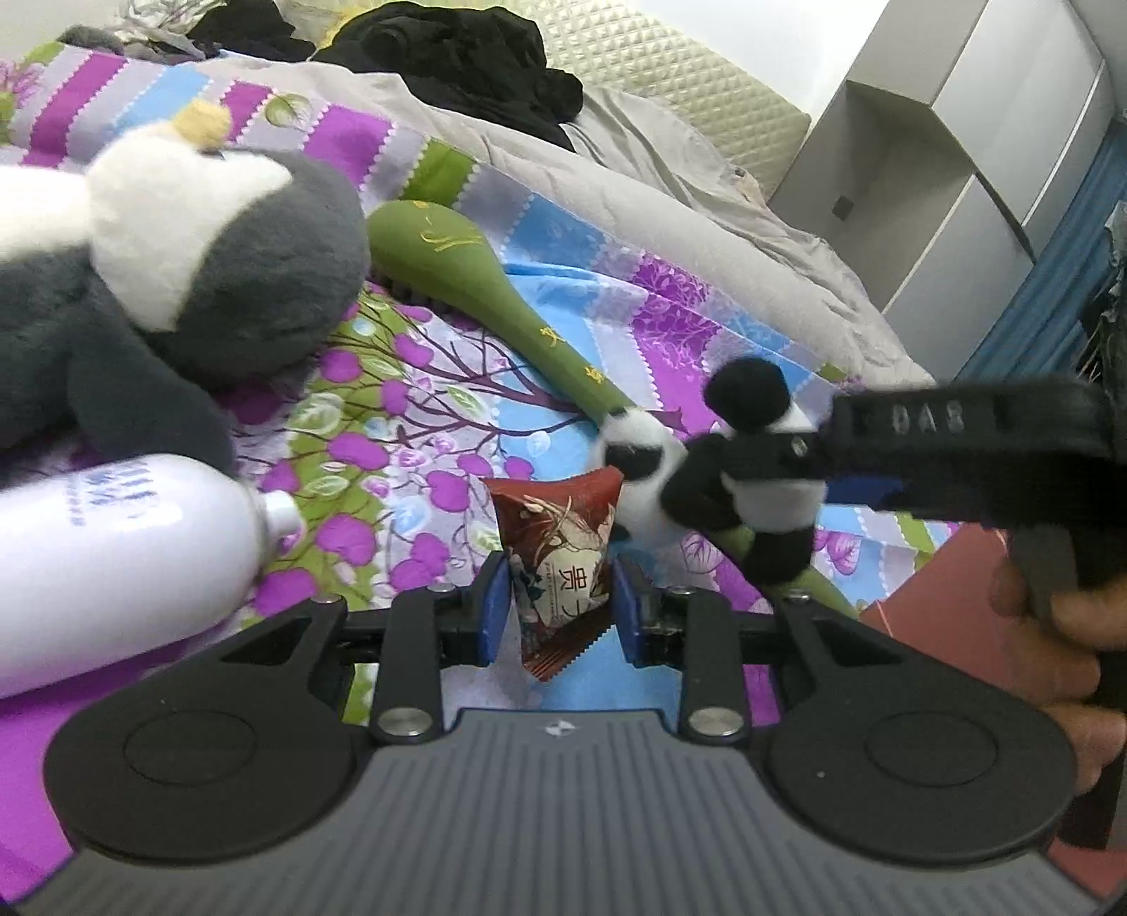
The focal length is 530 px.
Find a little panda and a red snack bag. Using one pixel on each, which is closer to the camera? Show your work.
Little panda: pixel (675, 487), depth ≈ 19.4 cm
Red snack bag: pixel (553, 526), depth ≈ 14.4 cm
Comparison: 14.4 < 19.4
Closer to the camera: red snack bag
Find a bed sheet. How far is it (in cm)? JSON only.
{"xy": [381, 437], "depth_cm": 23.7}
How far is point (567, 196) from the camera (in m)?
0.45
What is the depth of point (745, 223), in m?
0.83
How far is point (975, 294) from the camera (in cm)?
164.8
